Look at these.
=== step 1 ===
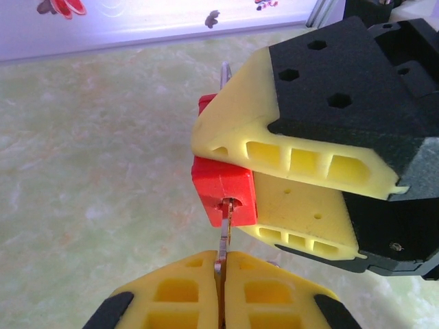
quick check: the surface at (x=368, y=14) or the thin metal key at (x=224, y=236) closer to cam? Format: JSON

{"result": "thin metal key at (x=224, y=236)"}

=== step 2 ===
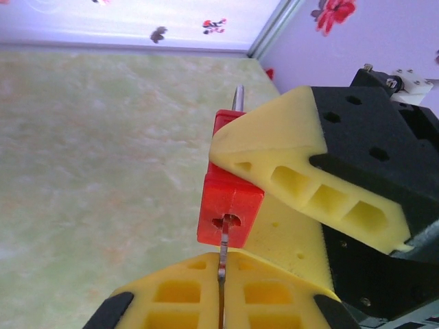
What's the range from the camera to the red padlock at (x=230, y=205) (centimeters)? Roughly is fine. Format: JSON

{"result_cm": 9}

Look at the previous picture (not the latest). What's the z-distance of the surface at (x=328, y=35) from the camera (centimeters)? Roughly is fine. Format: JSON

{"result_cm": 9}

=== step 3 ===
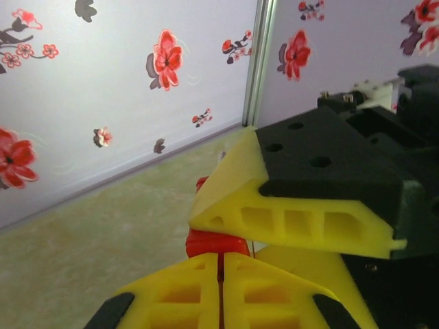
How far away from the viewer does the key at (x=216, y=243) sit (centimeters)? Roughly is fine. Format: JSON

{"result_cm": 9}

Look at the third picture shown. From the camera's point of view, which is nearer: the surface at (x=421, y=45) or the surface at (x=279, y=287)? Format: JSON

{"result": "surface at (x=279, y=287)"}

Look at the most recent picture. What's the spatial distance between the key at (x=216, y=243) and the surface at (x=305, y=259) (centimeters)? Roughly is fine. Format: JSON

{"result_cm": 5}

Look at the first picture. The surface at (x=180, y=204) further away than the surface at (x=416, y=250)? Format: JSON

{"result": true}

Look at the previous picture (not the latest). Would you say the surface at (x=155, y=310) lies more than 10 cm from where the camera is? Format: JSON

{"result": false}

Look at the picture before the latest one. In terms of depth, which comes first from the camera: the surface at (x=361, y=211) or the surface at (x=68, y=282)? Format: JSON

{"result": "surface at (x=361, y=211)"}

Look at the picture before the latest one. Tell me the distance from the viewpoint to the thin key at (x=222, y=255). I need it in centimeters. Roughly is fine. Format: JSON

{"result_cm": 8}

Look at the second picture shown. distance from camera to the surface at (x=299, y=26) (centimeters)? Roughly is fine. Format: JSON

{"result_cm": 68}

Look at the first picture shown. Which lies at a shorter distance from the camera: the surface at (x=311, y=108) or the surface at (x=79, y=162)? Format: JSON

{"result": "surface at (x=311, y=108)"}

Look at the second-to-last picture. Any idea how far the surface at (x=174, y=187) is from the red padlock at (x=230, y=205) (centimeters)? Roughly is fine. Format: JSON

{"result_cm": 34}

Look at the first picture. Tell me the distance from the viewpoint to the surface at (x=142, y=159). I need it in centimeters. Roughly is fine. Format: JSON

{"result_cm": 41}

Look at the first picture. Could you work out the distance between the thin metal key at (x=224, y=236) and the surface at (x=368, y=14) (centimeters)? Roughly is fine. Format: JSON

{"result_cm": 13}

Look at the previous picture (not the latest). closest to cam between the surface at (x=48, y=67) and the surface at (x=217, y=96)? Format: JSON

{"result": "surface at (x=48, y=67)"}

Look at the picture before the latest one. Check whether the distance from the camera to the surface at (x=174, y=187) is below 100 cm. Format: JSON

{"result": true}

